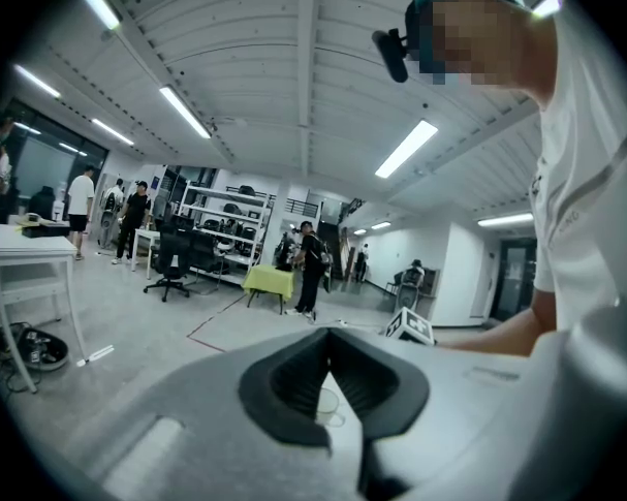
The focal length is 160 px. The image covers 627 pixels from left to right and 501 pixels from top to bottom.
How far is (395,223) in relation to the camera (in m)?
4.753

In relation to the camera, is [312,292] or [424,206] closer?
[312,292]

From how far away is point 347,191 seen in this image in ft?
11.872

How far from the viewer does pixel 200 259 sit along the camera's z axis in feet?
7.293

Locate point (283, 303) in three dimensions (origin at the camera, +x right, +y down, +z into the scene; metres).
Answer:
(-0.578, 1.007, 2.872)

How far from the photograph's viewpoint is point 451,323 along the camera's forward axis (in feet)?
9.210

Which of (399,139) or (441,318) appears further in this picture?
(441,318)

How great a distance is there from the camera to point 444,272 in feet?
9.110

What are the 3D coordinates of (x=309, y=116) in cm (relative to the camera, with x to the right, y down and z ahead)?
(-7.8, -181.1, 172.5)

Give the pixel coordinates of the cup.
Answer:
(325, 402)

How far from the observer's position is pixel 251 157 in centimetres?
326.7

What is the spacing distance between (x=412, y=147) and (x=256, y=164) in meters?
3.398

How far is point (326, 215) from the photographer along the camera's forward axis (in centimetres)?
599.4

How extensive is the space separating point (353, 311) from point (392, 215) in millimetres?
3139

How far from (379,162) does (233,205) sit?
3.082m

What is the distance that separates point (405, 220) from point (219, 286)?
5183 mm

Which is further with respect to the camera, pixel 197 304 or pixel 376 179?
pixel 376 179

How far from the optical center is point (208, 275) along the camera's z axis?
9.920ft
